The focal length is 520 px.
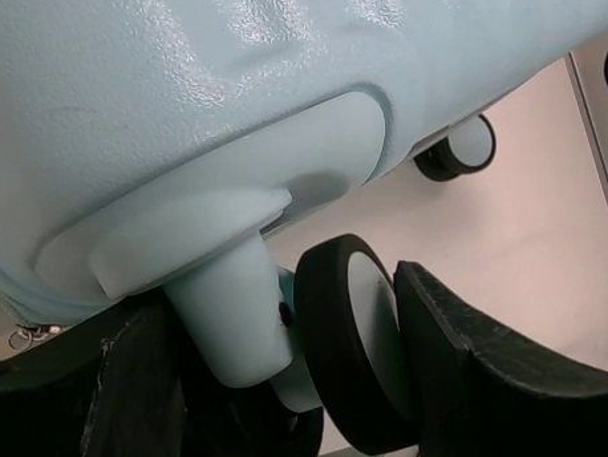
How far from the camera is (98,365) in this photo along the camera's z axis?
0.079 metres

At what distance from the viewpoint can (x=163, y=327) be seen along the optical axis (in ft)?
0.348

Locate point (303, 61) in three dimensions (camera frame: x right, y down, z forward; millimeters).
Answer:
(0, -38, 116)

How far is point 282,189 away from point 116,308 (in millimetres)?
44

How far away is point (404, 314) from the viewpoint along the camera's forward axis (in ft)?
0.419

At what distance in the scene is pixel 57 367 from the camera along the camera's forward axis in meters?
0.078

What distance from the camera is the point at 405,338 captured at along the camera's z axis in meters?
0.129

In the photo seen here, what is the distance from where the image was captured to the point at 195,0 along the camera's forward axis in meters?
0.108

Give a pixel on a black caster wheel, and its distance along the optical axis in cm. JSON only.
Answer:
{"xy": [355, 342], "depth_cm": 12.2}

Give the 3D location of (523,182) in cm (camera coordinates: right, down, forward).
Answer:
(22.6, -4.7, 52.2)

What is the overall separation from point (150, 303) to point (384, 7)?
0.092 meters

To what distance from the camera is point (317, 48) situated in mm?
119

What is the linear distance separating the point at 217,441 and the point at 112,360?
0.058 metres

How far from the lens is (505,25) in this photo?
15.8 cm

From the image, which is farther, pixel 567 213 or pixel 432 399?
pixel 567 213

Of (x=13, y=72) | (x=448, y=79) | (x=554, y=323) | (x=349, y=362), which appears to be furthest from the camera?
(x=554, y=323)

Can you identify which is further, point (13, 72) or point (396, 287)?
point (396, 287)
